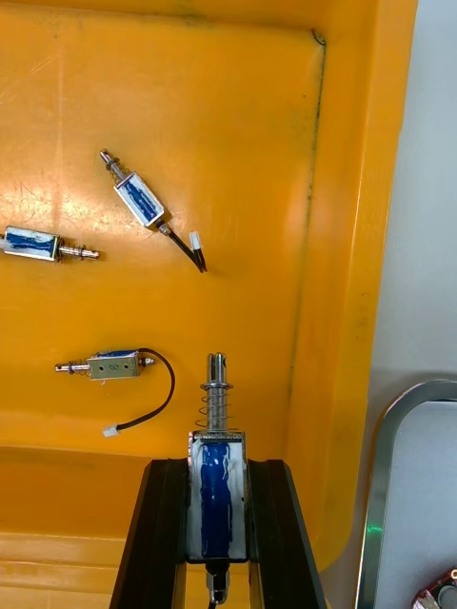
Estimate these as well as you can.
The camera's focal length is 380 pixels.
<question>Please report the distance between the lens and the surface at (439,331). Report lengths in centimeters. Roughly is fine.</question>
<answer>24 centimeters.</answer>
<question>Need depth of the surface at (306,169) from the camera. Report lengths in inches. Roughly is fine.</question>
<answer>9 inches.</answer>
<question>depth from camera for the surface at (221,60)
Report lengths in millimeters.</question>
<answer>217 millimeters.</answer>
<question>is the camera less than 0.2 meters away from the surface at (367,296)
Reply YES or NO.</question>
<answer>YES.</answer>
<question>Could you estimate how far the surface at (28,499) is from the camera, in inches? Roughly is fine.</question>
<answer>8 inches.</answer>
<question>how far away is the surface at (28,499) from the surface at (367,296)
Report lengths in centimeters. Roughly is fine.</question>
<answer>21 centimeters.</answer>
